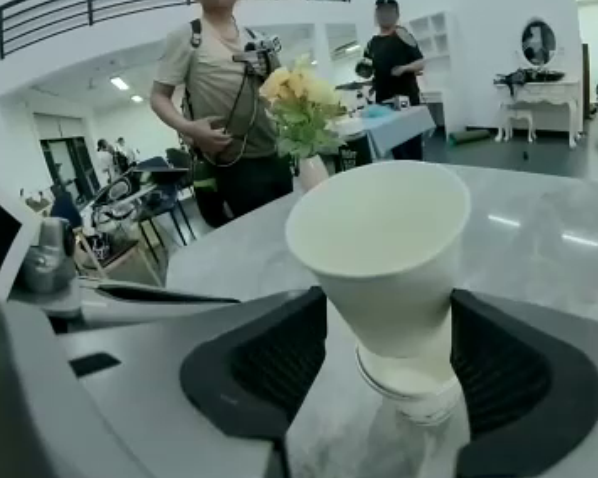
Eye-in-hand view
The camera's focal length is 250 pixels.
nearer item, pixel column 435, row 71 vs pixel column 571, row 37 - Pixel column 571, row 37.
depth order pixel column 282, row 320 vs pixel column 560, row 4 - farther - Pixel column 560, row 4.
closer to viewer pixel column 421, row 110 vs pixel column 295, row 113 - Pixel column 295, row 113.
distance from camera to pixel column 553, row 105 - 1.598 m.
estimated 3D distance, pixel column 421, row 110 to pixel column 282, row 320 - 1.805 m.
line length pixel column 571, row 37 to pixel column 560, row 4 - 0.463 m.
